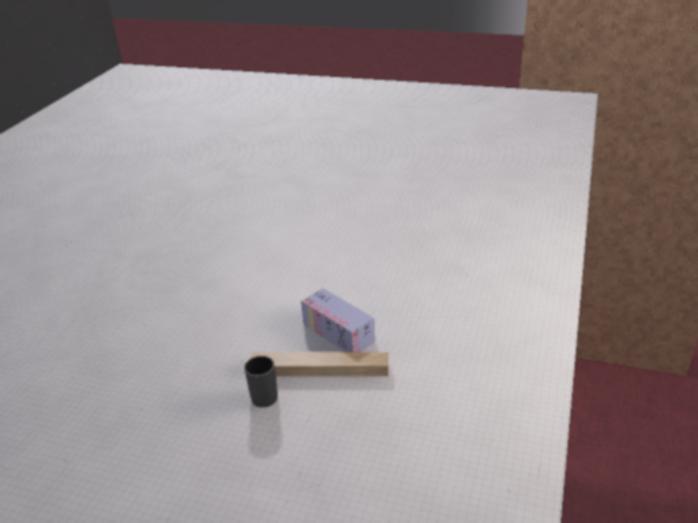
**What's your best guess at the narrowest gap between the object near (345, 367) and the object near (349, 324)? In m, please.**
About 0.009 m

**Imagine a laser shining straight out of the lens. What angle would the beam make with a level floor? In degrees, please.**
About 34°

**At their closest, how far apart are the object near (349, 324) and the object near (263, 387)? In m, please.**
About 0.095 m

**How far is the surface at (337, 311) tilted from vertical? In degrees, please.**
About 90°

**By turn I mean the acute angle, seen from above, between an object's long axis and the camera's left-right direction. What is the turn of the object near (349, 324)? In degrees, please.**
About 46°

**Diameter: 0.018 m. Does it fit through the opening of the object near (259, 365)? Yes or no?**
Yes

